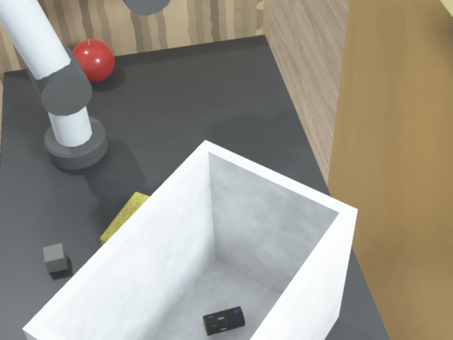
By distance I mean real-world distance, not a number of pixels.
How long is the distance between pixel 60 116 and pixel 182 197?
1.086 feet

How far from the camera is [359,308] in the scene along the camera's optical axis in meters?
0.89

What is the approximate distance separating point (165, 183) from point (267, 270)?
0.21m

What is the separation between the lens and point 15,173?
1.07 meters

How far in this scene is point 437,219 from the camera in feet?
3.52

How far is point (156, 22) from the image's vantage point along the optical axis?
1.24 metres

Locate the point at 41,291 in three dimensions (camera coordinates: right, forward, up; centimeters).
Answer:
(-25.4, 91.8, -16.7)

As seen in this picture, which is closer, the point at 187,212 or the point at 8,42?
the point at 187,212

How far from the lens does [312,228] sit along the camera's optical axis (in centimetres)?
76.2

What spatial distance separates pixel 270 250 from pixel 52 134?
1.450ft

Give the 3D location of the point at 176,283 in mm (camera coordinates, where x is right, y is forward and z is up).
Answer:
(-64, 860, -146)

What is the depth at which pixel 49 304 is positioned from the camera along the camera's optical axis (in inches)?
25.50

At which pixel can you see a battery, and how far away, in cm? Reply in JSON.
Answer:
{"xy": [224, 321], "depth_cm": 84.8}

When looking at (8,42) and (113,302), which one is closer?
(113,302)

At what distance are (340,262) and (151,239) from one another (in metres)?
0.21

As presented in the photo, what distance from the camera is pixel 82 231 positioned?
0.99 m

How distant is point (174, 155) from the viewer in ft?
3.58

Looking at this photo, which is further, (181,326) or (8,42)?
(8,42)
